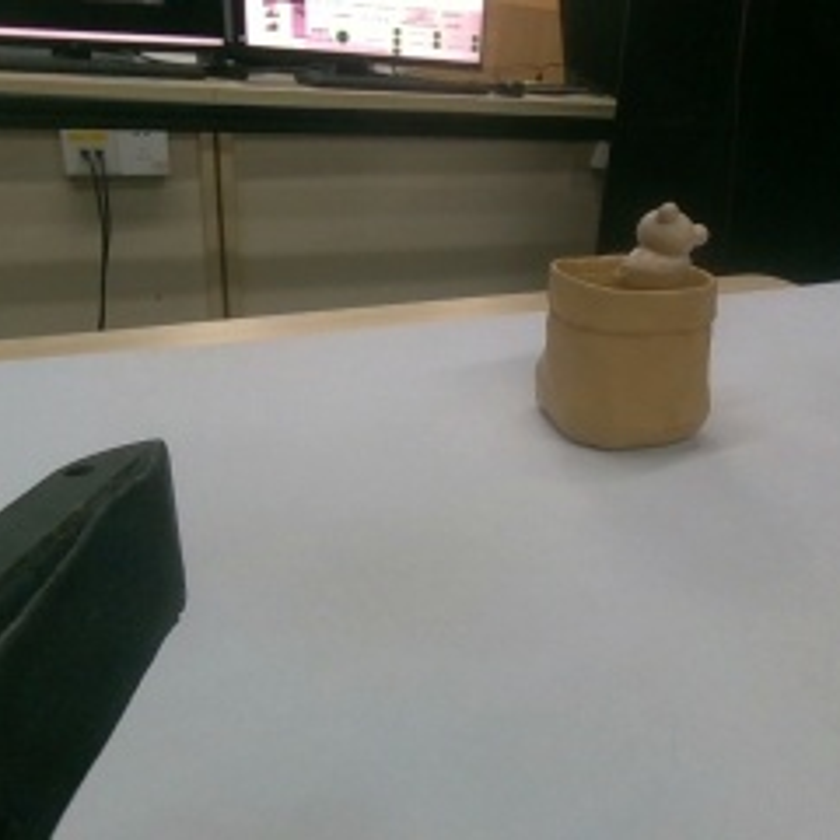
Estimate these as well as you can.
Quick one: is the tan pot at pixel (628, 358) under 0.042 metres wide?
No

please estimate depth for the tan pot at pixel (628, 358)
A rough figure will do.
Maybe 0.33 metres.

